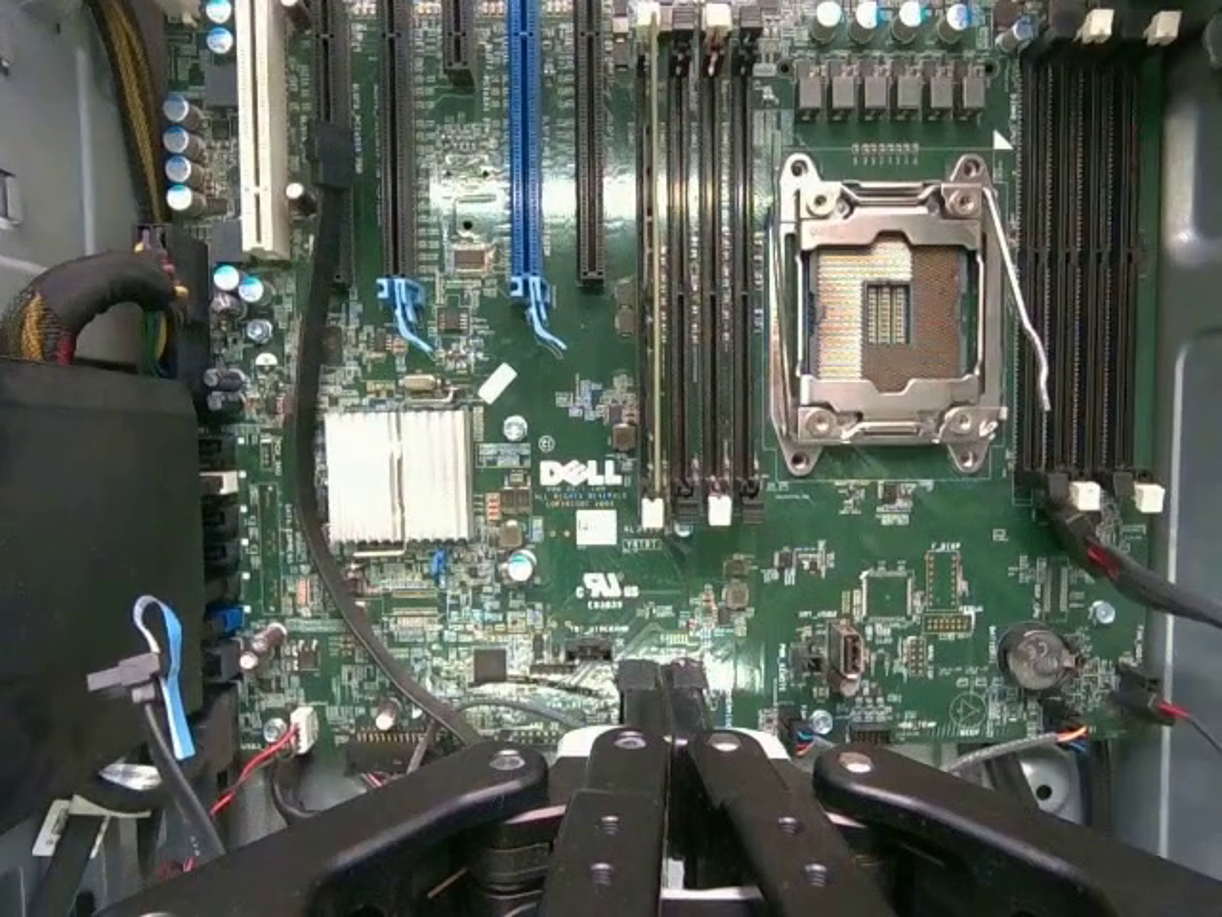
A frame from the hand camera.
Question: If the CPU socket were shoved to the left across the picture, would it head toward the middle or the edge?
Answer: The middle.

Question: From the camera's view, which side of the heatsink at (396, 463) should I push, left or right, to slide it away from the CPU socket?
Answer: Right.

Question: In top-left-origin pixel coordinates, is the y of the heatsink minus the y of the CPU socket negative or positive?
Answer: Positive.

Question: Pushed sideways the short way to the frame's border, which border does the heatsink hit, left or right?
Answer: Left.

